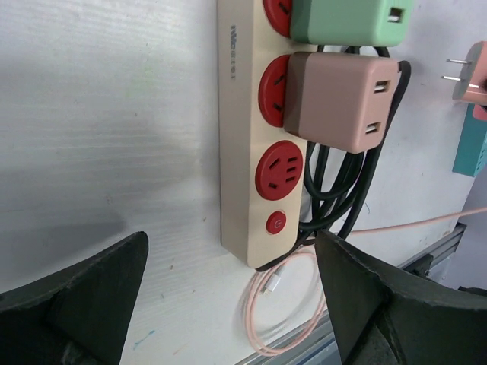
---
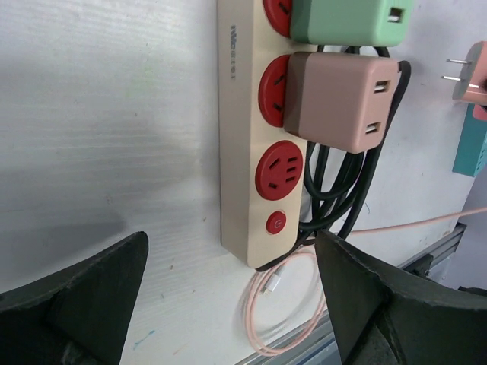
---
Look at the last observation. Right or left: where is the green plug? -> right
